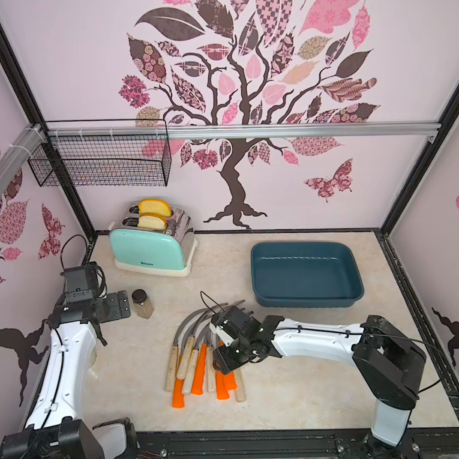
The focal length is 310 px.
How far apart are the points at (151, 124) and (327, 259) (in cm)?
75.6
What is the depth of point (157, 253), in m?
1.019
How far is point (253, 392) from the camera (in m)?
0.850
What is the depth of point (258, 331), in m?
0.662
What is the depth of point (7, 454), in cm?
38.0
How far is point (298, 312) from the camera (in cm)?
100.4
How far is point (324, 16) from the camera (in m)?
0.745
